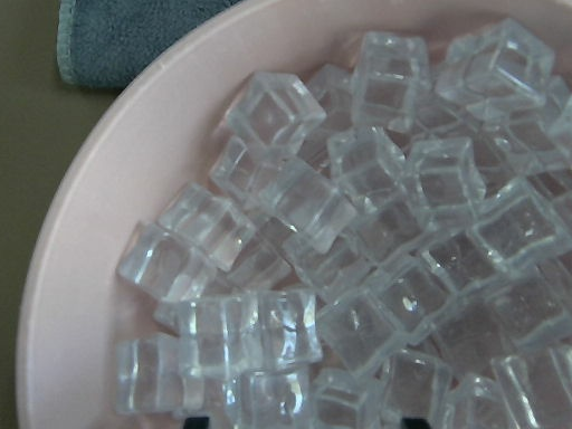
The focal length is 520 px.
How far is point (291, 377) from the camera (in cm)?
17.1
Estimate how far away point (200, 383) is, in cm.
16.5
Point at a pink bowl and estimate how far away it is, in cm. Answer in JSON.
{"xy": [153, 143], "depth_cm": 16.5}
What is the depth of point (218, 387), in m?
0.167
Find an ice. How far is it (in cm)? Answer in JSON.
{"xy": [496, 70], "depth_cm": 14.8}
